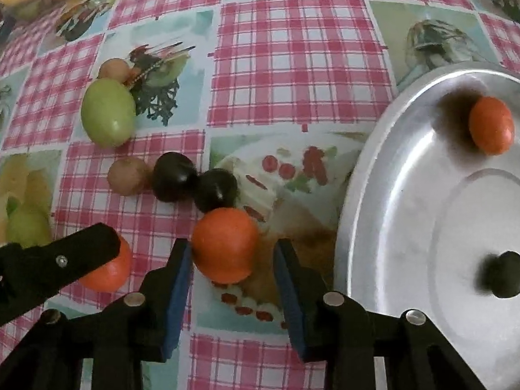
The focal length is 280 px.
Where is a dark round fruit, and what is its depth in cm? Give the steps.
Pixel: (217, 189)
Edges: (193, 194), (237, 184)
Size in the image = √((237 - 193)² + (194 - 184)²) = 45 px
True size ≈ 2.4 cm
Distance = focal length · true size / size in the image = 280 · 2.4 / 45 = 14.9 cm
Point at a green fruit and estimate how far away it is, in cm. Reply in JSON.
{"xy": [107, 106], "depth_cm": 16.4}
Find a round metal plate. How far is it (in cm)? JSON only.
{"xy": [431, 206], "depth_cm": 12.8}
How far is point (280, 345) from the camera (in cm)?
12.8
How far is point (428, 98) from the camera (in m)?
0.121
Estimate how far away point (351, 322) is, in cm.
6.4
